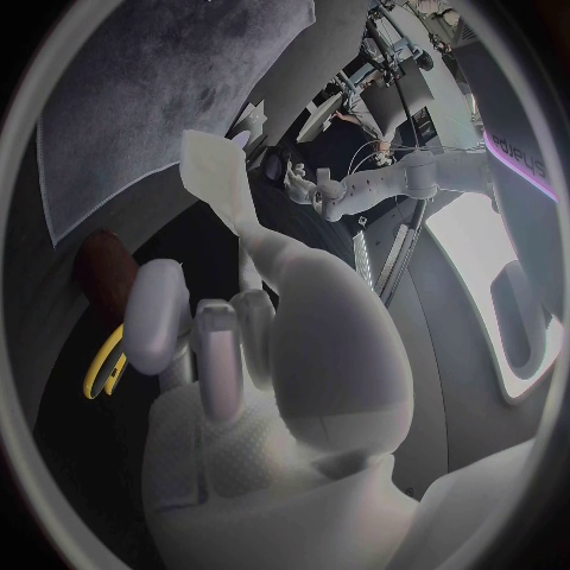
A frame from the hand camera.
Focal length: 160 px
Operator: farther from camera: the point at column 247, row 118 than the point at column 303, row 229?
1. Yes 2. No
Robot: 2
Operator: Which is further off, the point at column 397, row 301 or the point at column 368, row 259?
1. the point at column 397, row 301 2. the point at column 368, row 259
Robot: 2
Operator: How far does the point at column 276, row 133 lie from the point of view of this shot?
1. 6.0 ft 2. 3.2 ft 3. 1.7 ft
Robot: 3
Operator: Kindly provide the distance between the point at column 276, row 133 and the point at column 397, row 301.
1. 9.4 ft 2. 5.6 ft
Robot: 2
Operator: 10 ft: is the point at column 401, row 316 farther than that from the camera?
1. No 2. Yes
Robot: 1
